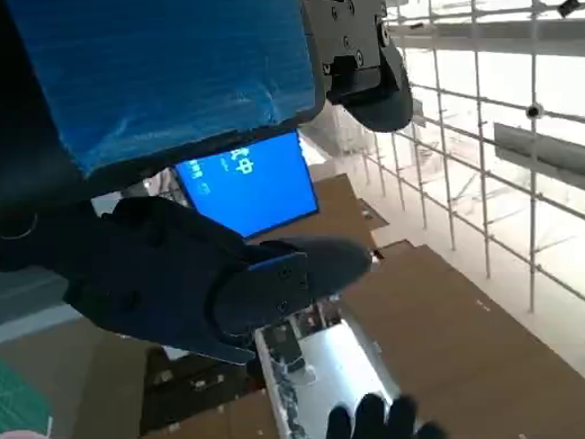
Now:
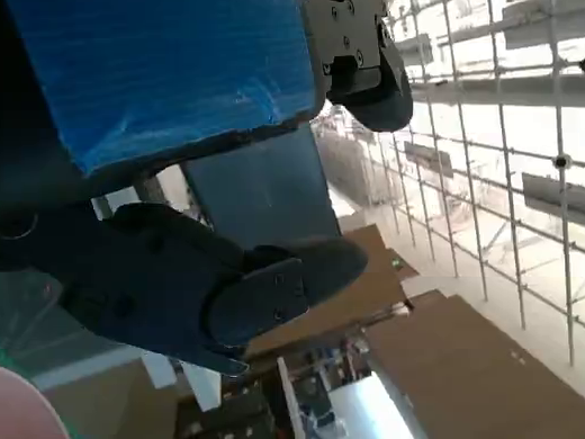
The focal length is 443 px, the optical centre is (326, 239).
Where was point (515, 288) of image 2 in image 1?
[482, 238]
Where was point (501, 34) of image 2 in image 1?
out of view
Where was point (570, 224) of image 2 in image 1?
[539, 175]
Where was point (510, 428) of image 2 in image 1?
[472, 370]
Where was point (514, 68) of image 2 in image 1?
[492, 11]
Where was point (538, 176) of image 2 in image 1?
[509, 126]
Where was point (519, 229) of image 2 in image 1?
[488, 179]
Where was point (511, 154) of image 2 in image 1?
[484, 103]
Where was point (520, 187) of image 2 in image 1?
[491, 137]
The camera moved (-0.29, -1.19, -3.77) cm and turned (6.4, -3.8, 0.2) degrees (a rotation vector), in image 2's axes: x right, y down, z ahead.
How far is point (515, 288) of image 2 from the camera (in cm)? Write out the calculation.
Same point in image 1: (482, 238)
Lens distortion: small
Corrected for the turn = (482, 238) rotated by (-6.4, 3.8, -0.2) degrees = (517, 288)
Shift in x = 517 - 515 = 2 px, too small to triangulate
Depth: about 379.9 cm
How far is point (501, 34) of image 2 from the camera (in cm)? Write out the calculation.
Same point in image 1: out of view, so can't triangulate
Depth: about 308.5 cm
